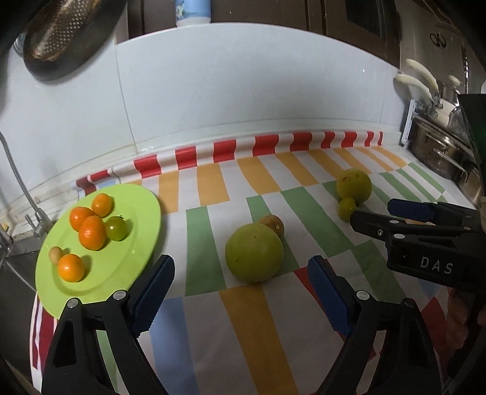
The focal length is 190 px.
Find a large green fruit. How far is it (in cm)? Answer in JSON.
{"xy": [254, 251], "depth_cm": 13.4}
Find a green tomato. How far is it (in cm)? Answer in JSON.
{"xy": [117, 231], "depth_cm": 17.7}
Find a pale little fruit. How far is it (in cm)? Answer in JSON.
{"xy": [353, 183], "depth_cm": 19.6}
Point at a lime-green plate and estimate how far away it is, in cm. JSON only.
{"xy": [114, 268], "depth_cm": 15.8}
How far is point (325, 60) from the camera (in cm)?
24.9
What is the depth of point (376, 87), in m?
0.299
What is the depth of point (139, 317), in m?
0.061
